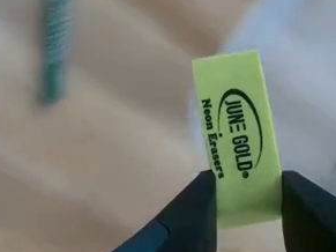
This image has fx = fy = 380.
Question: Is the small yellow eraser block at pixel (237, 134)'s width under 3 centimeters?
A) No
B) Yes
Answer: B)

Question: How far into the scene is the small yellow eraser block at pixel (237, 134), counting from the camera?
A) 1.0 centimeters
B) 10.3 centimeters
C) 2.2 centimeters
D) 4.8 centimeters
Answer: B)

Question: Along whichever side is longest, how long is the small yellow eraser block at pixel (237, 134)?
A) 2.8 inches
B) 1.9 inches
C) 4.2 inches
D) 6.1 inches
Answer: B)

